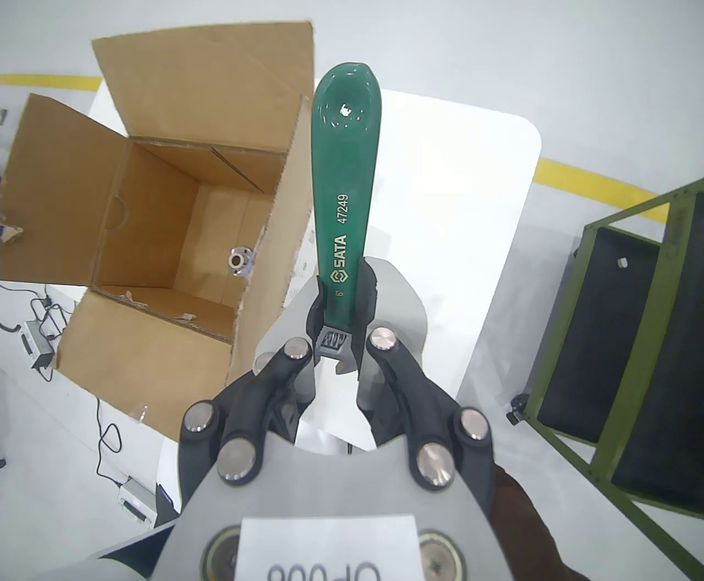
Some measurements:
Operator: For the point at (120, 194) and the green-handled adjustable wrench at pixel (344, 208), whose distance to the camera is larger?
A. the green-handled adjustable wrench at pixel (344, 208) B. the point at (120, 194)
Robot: B
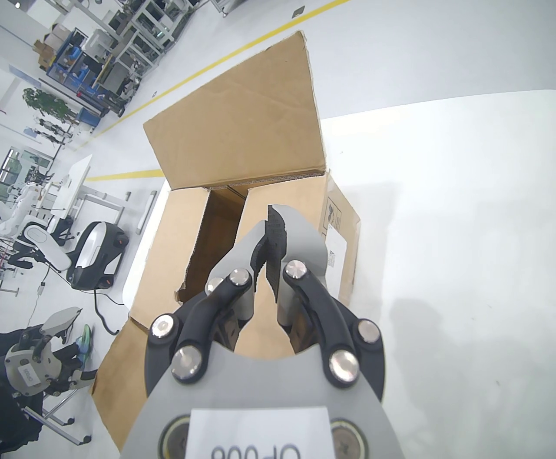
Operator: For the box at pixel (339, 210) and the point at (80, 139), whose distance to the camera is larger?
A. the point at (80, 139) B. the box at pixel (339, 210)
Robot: A
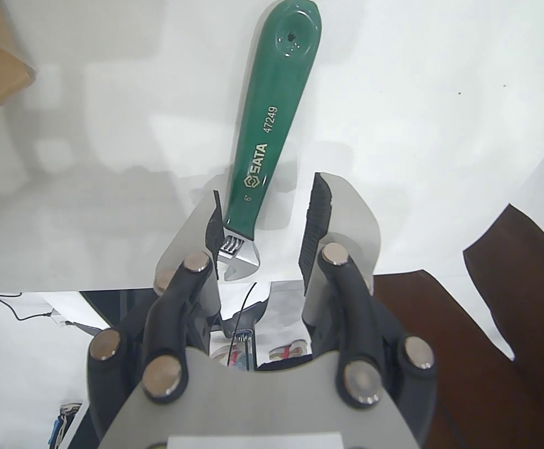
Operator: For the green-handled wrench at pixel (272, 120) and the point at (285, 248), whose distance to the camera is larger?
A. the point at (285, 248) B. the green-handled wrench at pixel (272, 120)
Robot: A
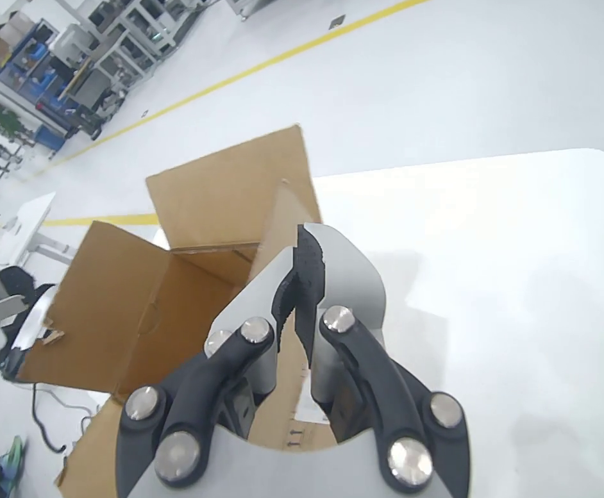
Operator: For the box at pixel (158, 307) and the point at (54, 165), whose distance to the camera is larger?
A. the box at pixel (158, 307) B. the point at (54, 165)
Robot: B
